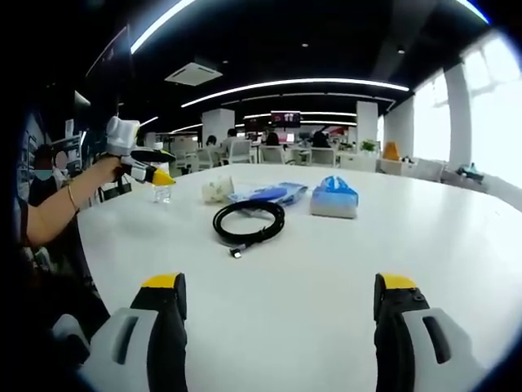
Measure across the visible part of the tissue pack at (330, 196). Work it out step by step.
Actual size: about 10.2 cm
Endpoints: (311, 194), (358, 199)
Apparent size = sqrt((358 - 311)^2 + (199 - 194)^2) = 47 px
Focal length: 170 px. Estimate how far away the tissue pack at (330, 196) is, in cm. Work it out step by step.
Distance = focal length * actual size / apparent size = 170 * 10.2 / 47 = 36.9 cm
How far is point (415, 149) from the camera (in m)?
2.94
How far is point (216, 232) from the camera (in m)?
0.30
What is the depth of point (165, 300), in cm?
6.5
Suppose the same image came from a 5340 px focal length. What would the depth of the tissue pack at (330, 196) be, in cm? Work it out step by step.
Distance = focal length * actual size / apparent size = 5340 * 10.2 / 47 = 1158.9 cm
